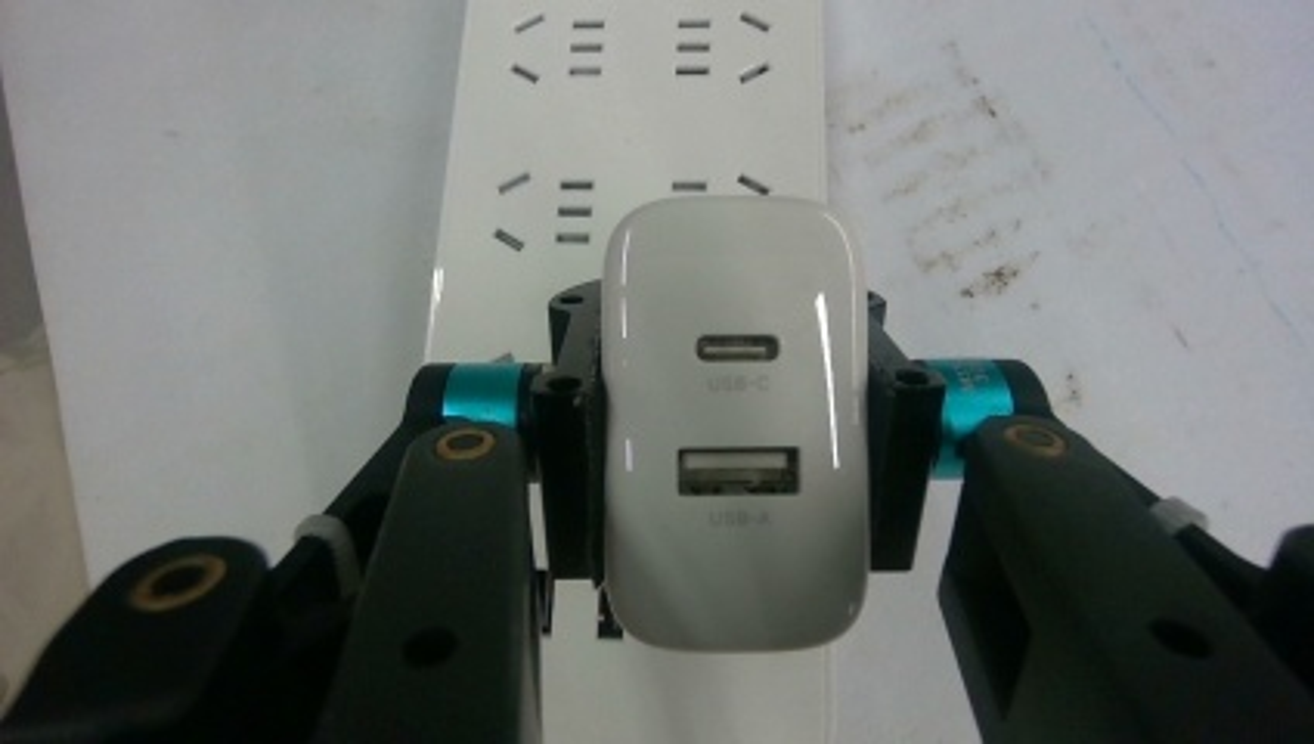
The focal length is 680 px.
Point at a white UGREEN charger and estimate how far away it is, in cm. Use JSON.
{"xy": [732, 283], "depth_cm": 9.2}
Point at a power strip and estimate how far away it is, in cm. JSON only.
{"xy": [636, 103], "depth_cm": 15.4}
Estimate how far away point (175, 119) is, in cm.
19.4
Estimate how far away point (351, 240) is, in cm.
18.2
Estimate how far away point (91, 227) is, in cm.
18.8
